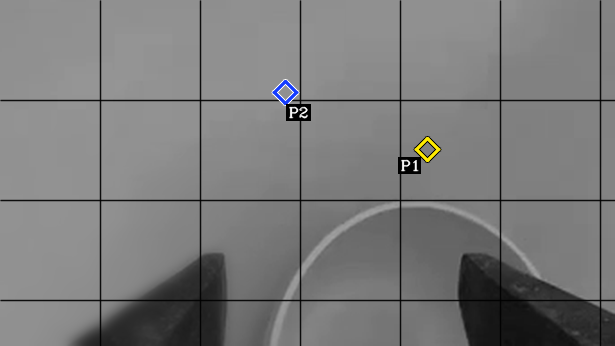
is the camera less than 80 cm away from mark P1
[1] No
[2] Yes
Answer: [2]
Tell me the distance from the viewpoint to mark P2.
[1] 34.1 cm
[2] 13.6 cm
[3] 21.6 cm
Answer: [1]
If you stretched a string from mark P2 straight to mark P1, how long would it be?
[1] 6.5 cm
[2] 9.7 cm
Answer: [2]
